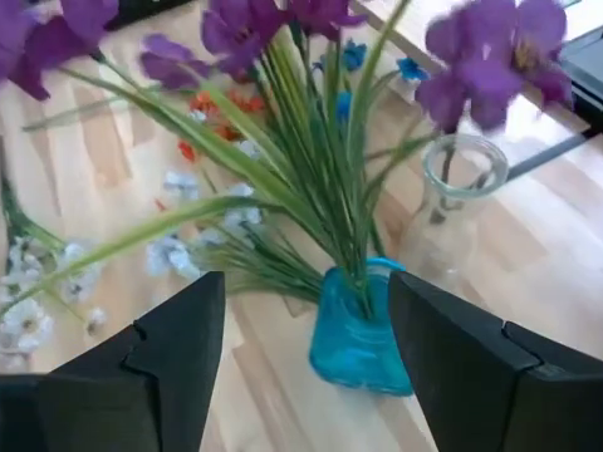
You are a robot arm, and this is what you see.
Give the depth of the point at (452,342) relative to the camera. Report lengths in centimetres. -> 7.7
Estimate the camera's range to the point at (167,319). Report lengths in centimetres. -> 7.5
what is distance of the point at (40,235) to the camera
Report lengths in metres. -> 0.357
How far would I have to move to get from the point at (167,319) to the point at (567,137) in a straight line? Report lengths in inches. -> 18.4
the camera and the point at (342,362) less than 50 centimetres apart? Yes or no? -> Yes.
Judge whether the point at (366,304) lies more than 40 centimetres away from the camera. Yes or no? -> No.
